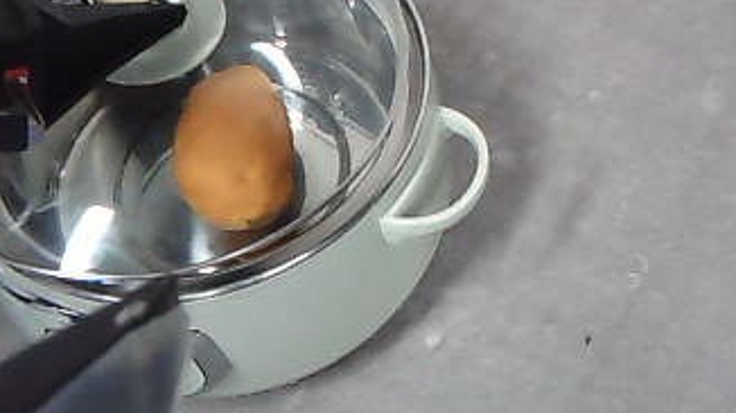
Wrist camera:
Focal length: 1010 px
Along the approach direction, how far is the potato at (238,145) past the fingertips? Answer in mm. 361 millimetres
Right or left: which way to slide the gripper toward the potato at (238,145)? left
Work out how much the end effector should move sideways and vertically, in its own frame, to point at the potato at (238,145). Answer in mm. left: 125 millimetres / down: 136 millimetres
